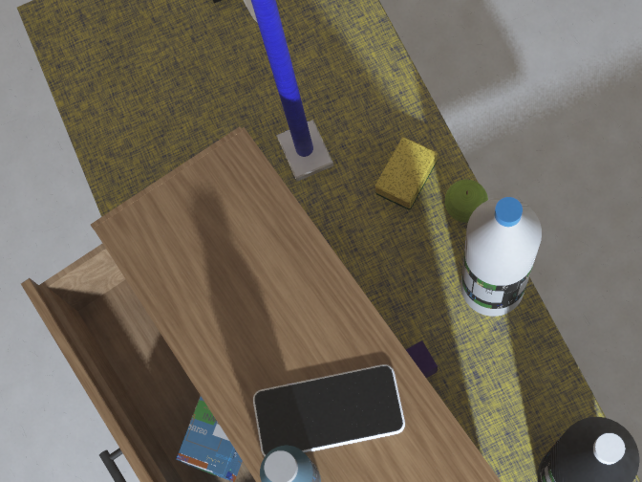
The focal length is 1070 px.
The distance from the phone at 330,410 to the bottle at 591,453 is 0.3 m.
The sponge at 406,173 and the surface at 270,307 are 0.4 m apart.
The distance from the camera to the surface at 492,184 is 2.4 m.
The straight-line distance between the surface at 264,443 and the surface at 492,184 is 1.4 m.
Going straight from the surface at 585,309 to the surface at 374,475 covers 1.3 m.
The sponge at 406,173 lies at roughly 1.5 m from the camera.
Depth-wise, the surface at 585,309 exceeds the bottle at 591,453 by 1.1 m.
